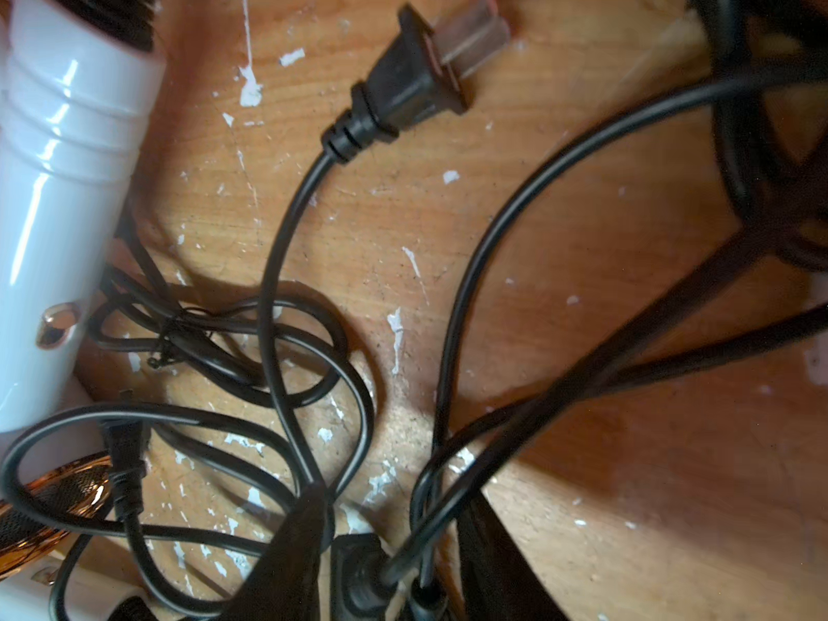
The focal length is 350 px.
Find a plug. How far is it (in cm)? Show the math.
Position in the image: (411, 87)
Edge pixels: (379, 58), (464, 111)
Size in the image = sqrt((464 - 379)^2 + (111 - 58)^2) = 100 px
Actual size ≈ 2.5 cm
Depth = focal length * actual size / size in the image = 350 * 2.5 / 100 = 8.8 cm
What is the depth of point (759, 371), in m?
0.081
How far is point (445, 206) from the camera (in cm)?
10.5
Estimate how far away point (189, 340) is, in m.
0.128
